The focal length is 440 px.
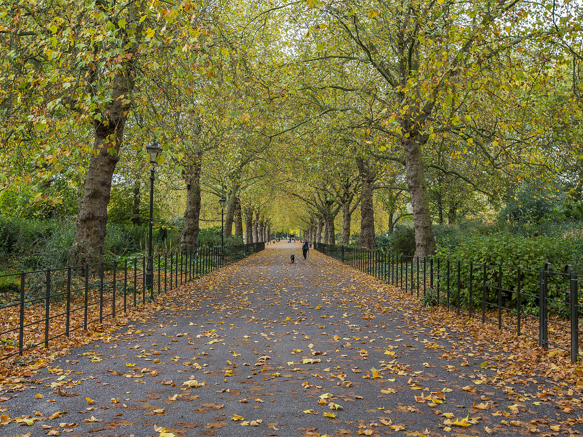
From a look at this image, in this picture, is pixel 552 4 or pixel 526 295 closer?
pixel 526 295

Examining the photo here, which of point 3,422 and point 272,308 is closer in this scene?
point 3,422

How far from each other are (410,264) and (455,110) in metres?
11.3

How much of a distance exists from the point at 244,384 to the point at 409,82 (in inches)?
221

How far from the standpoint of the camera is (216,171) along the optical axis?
2514cm

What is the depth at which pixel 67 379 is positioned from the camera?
4.98m

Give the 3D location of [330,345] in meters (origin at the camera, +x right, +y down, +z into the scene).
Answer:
(0.59, 1.93, 6.64)

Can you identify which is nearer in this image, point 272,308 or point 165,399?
point 165,399

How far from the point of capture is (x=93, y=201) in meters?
10.9

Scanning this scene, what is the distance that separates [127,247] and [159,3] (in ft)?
43.4

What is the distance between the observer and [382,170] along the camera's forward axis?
23.1 m

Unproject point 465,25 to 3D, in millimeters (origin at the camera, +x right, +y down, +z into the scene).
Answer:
(4989, -5544, 12544)

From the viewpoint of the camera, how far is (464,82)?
8.13 m

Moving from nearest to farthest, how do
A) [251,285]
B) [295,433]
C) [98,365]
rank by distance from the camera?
[295,433] → [98,365] → [251,285]

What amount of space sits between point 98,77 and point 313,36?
387 inches

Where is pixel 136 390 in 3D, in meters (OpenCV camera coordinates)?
(-1.65, 1.83, 4.66)

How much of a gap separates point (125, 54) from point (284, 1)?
5.55 metres

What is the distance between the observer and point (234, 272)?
19.6 metres

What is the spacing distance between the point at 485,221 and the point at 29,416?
28.2 m

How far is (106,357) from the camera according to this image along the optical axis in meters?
5.95

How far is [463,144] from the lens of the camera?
17.0 meters

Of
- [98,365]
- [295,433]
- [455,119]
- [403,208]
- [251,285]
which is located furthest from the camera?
[403,208]

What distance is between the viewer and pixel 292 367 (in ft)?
18.2
